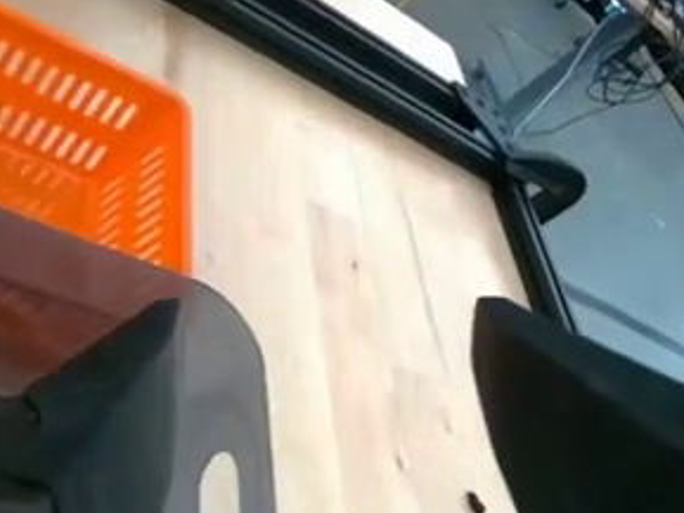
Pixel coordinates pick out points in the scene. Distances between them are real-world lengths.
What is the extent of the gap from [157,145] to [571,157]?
3.45 meters

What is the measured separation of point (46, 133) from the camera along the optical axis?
297 mm

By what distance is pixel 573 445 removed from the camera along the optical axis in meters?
0.08

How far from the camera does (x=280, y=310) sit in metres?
0.37

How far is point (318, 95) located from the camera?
19.95 inches

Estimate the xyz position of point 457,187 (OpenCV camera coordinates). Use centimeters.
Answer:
(8.4, -5.2, 58.1)

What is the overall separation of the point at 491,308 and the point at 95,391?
54mm

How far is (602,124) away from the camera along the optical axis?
417.4 cm

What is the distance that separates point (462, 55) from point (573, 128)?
2.828 ft

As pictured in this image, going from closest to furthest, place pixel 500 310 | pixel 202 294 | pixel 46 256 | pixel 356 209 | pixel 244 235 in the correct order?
pixel 500 310
pixel 46 256
pixel 202 294
pixel 244 235
pixel 356 209

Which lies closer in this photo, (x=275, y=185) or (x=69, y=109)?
(x=69, y=109)

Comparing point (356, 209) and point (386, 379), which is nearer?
point (386, 379)

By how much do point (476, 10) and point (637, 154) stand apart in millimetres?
1255

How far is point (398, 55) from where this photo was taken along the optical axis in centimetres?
58.2

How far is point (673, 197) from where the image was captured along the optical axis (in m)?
4.32

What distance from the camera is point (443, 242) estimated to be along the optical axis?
1.701 ft

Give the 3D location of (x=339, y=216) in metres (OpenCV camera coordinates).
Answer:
(-0.003, -0.024, 0.448)

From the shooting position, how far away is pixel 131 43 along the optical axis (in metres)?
0.40

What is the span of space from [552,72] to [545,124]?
0.30 meters

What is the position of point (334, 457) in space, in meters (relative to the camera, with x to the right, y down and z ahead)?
(-0.004, 0.088, 0.346)

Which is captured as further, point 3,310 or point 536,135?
point 536,135

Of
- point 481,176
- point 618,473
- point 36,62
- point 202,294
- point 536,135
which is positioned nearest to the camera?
point 618,473

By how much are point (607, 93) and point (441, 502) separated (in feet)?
9.62
